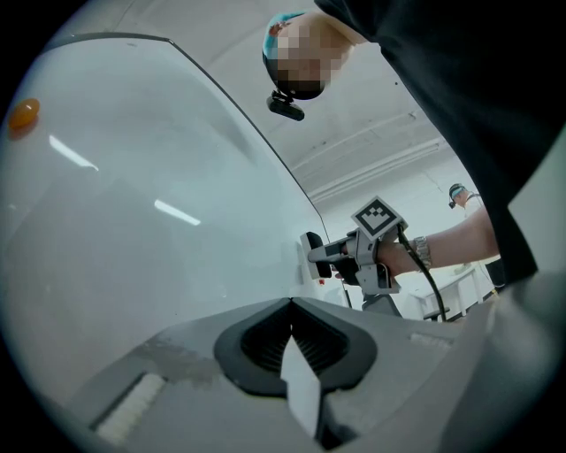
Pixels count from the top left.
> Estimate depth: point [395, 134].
192.7 centimeters
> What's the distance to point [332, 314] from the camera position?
7.0 centimeters
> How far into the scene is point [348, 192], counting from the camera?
258.1 centimeters
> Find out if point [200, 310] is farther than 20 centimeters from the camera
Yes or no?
no
